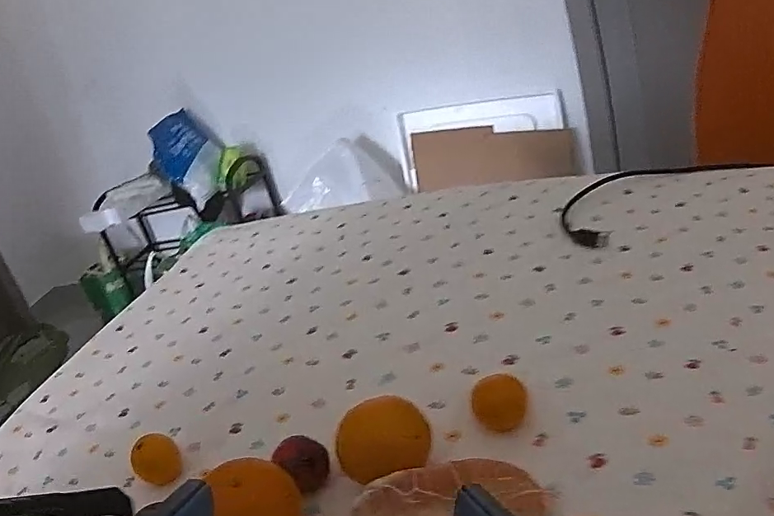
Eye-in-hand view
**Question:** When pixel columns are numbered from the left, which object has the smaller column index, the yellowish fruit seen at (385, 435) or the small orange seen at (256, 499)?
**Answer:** the small orange

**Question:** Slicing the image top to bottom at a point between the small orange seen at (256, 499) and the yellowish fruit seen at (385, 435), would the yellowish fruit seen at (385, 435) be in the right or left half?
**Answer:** right

